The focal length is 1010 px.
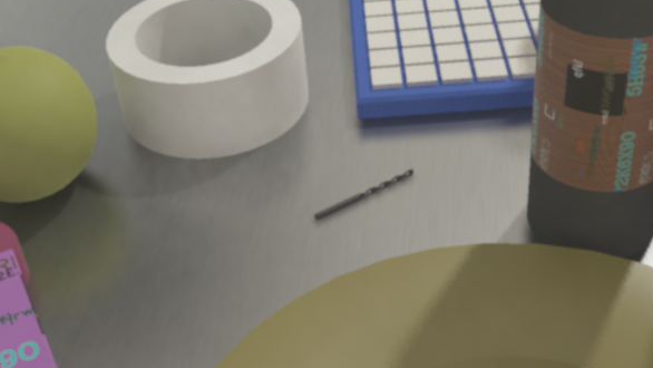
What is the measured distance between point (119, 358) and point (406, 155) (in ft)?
0.606

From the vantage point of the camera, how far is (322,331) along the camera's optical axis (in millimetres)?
419

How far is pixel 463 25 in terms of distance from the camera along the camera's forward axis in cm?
59.9

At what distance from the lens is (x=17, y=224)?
50.8 cm

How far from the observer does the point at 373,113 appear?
552 millimetres

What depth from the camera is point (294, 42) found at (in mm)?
536

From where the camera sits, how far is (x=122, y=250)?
48.7cm

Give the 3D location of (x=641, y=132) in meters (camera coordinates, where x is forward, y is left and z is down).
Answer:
(0.414, -0.128, -0.021)

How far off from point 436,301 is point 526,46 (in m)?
0.200

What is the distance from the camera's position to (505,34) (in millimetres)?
582

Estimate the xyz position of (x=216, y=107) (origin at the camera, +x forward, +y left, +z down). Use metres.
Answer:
(0.520, 0.057, -0.039)

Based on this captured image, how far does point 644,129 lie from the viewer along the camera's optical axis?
414mm

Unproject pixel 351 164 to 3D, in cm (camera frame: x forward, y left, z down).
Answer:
(52.6, -1.3, -1.0)

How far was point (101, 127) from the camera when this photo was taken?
0.569m
